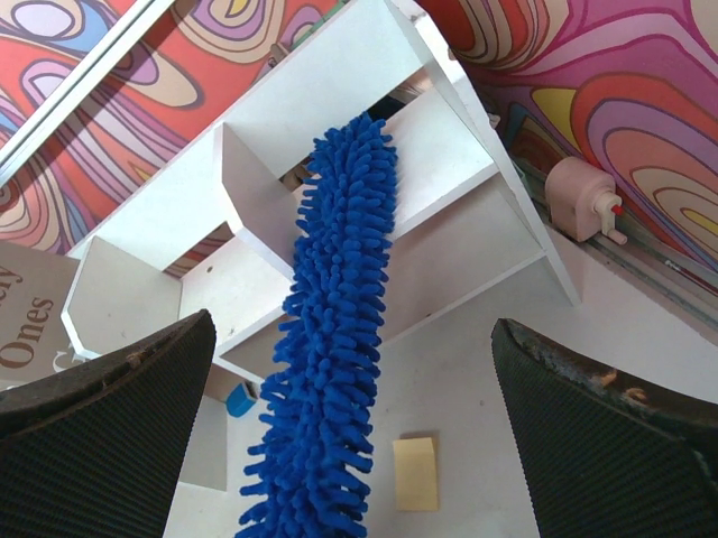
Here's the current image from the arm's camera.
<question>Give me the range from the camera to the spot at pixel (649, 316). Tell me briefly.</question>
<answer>The camera sees the spot at pixel (649, 316) at a depth of 450 millimeters.</answer>
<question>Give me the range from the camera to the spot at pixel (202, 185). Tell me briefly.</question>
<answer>The camera sees the spot at pixel (202, 185) at a depth of 450 millimeters.</answer>
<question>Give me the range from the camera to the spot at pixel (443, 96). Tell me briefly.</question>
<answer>The camera sees the spot at pixel (443, 96) at a depth of 406 millimeters.</answer>
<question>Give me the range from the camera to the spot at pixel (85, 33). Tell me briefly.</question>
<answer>The camera sees the spot at pixel (85, 33) at a depth of 598 millimeters.</answer>
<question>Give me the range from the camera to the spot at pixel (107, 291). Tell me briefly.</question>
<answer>The camera sees the spot at pixel (107, 291) at a depth of 442 millimeters.</answer>
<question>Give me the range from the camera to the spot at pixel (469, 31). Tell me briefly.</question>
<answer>The camera sees the spot at pixel (469, 31) at a depth of 523 millimeters.</answer>
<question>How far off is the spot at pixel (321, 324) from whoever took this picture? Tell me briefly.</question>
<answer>In this image, the depth of the spot at pixel (321, 324) is roughly 332 millimeters.</answer>
